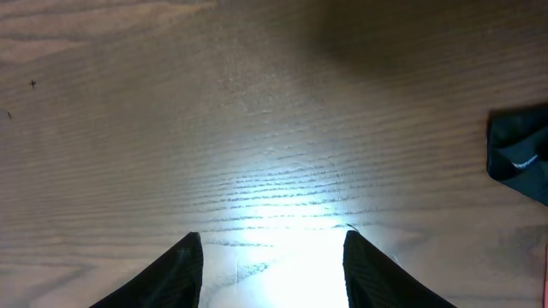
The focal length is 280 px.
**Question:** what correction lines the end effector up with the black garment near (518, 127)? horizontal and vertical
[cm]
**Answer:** 14.4 centimetres right and 1.8 centimetres up

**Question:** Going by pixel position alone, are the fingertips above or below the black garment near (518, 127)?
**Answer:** below

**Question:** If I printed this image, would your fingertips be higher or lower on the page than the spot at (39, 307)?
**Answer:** higher

